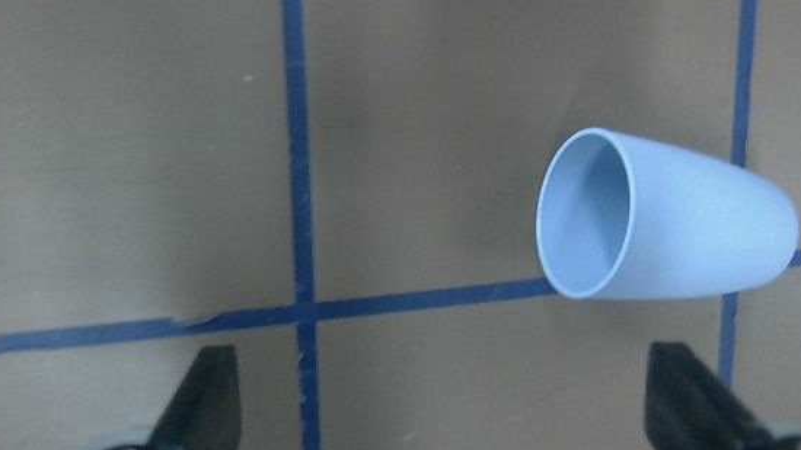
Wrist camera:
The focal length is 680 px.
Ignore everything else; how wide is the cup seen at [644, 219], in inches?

3 in

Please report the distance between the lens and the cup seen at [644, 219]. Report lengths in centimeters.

Somewhere near 28 cm.

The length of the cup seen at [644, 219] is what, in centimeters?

12 cm or so.

